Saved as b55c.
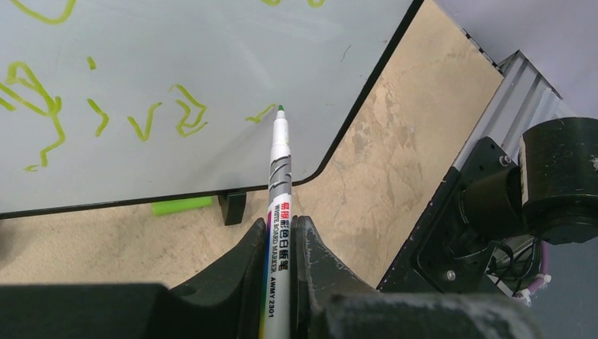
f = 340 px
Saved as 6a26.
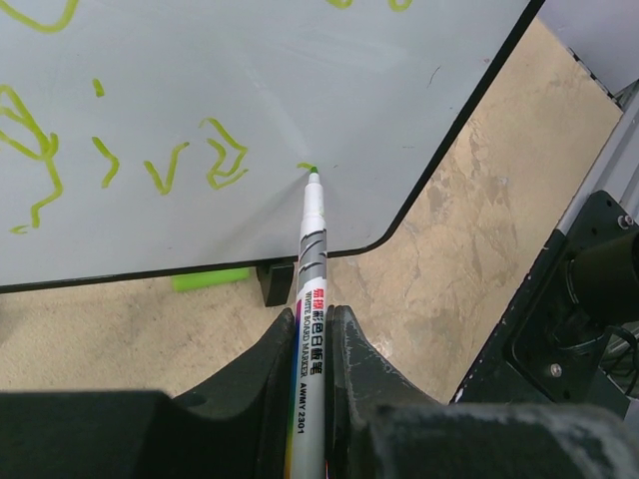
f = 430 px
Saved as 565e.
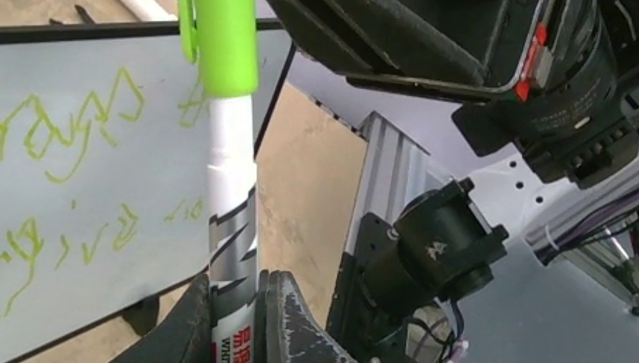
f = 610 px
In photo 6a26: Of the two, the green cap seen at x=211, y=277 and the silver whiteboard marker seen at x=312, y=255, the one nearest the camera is the silver whiteboard marker.
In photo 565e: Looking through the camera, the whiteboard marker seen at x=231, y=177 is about 4.5 inches away.
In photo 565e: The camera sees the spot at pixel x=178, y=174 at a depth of 14.0 inches.
